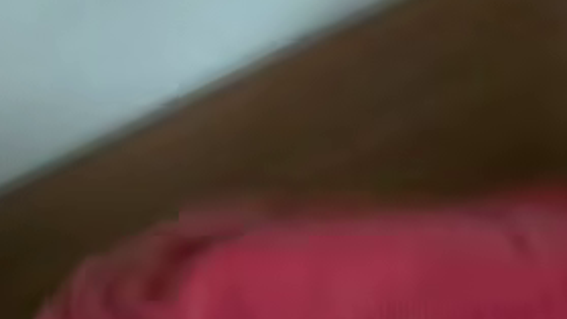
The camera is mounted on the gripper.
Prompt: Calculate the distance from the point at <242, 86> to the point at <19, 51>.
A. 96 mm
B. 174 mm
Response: B. 174 mm

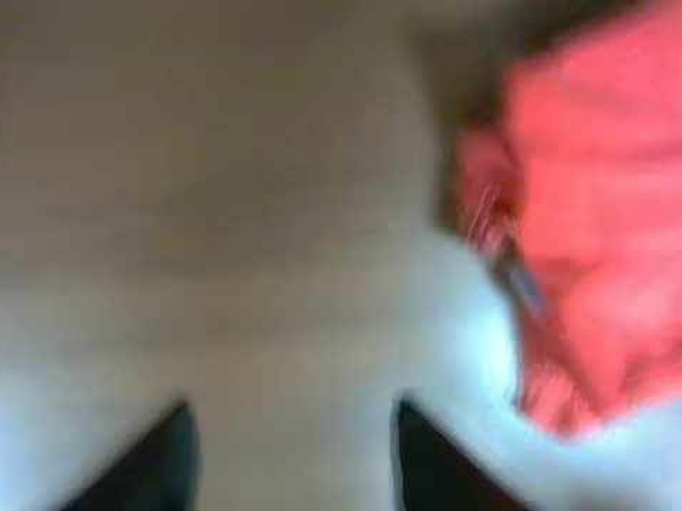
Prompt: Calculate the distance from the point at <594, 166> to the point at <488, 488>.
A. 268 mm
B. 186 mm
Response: A. 268 mm

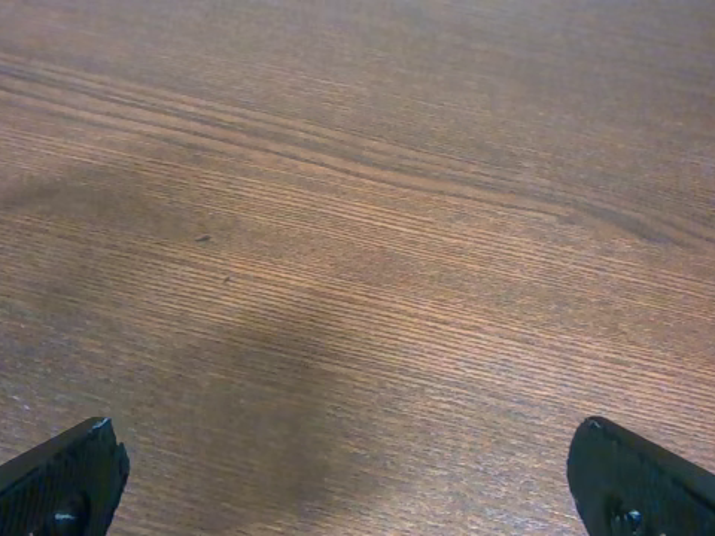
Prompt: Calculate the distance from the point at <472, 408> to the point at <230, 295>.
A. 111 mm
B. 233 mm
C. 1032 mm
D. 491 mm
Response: A. 111 mm

